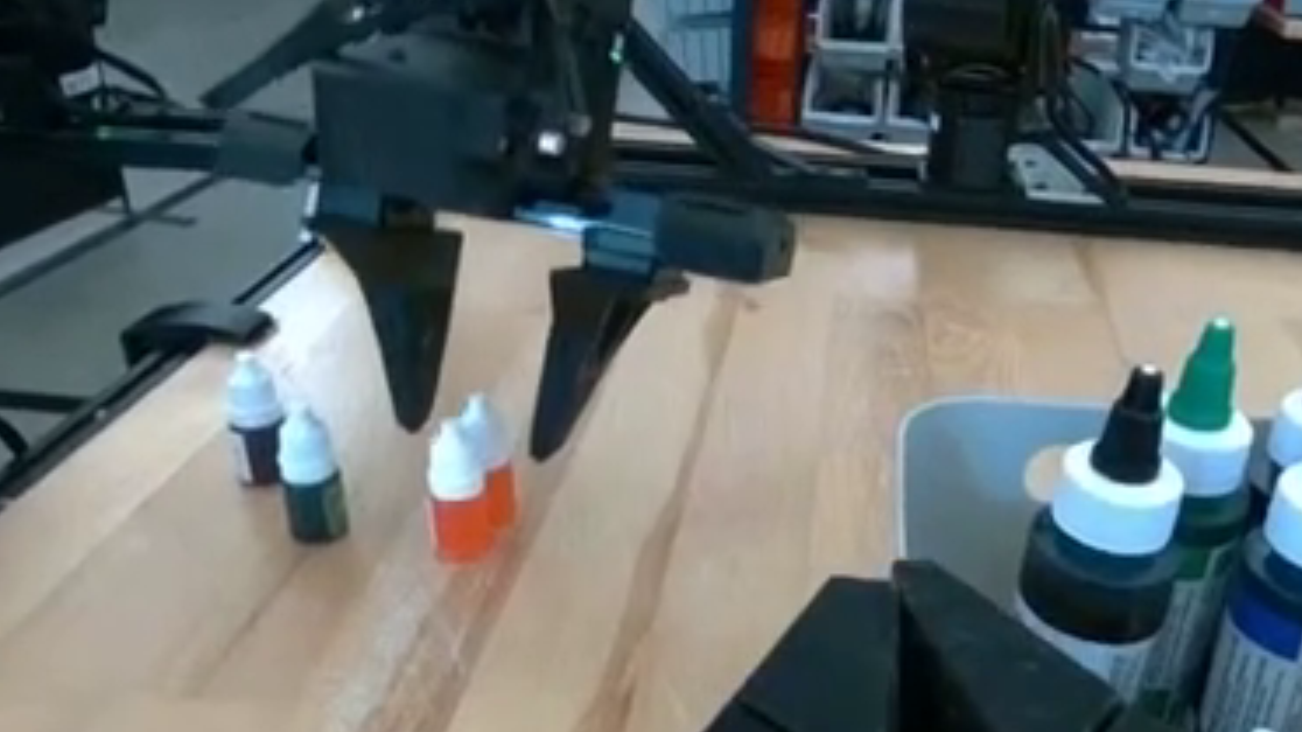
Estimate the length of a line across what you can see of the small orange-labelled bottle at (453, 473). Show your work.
Physical size ≈ 4.8 cm
Opposite edges: (445, 422), (469, 563)
Size in pixels = √((469 - 445)² + (563 - 422)²) = 143 px
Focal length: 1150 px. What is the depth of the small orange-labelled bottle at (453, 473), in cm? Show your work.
Distance = focal length × physical size / size in pixels = 1150 × 4.8 / 143 = 38.6 cm
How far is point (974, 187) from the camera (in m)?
0.701
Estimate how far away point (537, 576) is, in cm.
37.1
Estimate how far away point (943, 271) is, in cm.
62.7
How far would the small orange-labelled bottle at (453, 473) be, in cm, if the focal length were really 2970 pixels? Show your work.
Distance = focal length × physical size / size in pixels = 2970 × 4.8 / 143 = 99.7 cm
